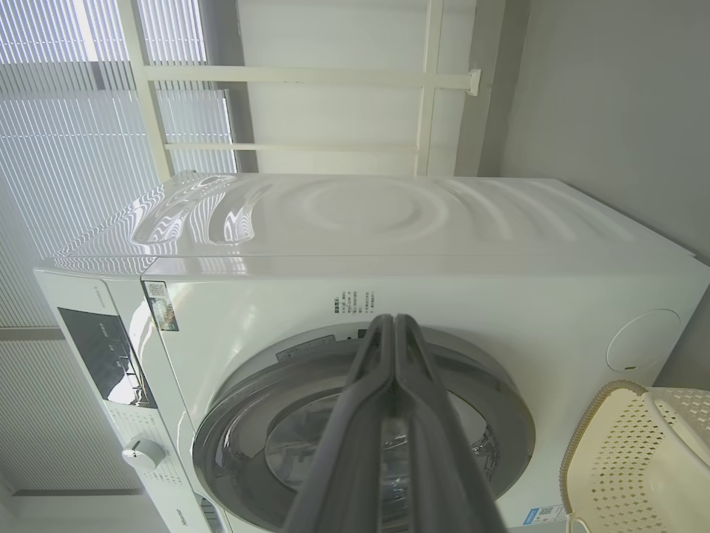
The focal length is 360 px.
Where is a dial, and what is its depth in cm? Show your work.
Pixel: (141, 453)
Opposite edges: (128, 442), (159, 464)
Size in the image = sqrt((159 - 128)^2 + (464 - 442)^2) = 38 px
Physical size: about 5.5 cm
Depth = focal length * physical size / size in the image = 360 * 5.5 / 38 = 52.1 cm
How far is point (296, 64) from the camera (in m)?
1.186
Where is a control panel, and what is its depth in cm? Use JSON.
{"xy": [108, 356], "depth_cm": 44.8}
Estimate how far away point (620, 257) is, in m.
0.471
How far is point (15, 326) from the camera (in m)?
1.669
